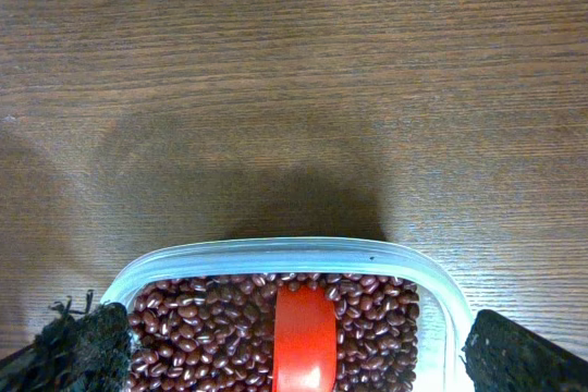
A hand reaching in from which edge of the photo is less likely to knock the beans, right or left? right
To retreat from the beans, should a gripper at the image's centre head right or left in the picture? right
